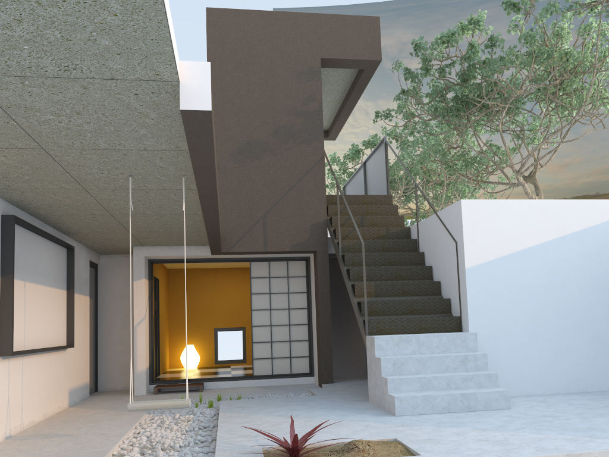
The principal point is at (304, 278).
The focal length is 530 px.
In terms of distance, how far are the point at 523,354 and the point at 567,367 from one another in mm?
555

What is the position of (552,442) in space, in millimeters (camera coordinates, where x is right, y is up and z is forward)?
(1737, -1151, 3681)

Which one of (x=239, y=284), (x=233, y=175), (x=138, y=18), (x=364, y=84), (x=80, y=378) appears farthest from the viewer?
(x=239, y=284)

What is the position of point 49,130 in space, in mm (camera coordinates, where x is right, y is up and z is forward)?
(-1561, 907, 3216)

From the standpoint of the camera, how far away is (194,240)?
7426mm

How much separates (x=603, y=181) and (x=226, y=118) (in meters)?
15.4

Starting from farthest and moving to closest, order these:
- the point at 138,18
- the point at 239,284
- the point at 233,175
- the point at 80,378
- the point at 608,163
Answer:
the point at 608,163 > the point at 239,284 > the point at 233,175 > the point at 80,378 > the point at 138,18

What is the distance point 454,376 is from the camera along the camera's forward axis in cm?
524

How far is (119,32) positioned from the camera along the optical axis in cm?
219

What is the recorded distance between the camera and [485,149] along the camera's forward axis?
14.8 m

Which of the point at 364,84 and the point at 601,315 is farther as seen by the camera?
the point at 364,84

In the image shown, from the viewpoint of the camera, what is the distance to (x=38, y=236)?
5672 millimetres

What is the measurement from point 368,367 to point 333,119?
22.5 feet

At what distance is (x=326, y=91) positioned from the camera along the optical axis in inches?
384

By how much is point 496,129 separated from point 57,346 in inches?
323

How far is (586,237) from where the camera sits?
6204mm

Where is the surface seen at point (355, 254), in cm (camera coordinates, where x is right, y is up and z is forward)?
(68, 32, 699)

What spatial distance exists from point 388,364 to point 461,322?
49.1 inches

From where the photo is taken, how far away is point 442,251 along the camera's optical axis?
6571mm

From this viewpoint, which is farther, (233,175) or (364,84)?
(364,84)

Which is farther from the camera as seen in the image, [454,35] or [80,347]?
[454,35]

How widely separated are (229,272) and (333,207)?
385cm

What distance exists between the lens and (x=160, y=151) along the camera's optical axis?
3675 mm
